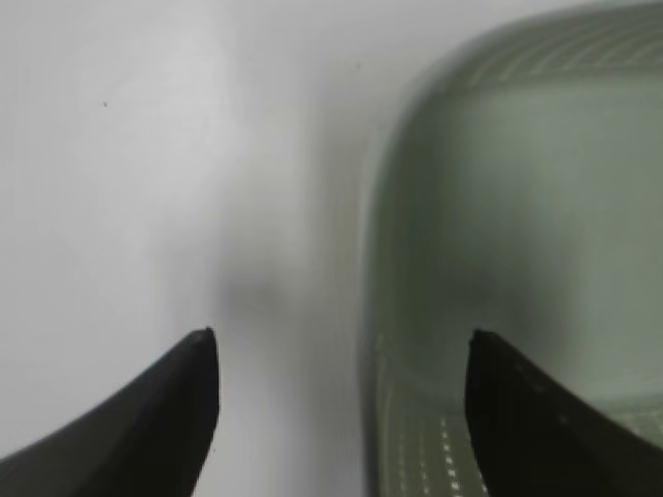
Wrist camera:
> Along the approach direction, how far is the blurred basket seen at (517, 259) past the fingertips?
65 mm.
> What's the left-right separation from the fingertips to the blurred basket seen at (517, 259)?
Right 62 mm.
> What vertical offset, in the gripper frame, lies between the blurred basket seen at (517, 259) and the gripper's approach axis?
Up 1 mm.
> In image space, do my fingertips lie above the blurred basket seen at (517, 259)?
No.
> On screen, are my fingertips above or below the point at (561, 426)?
Above.
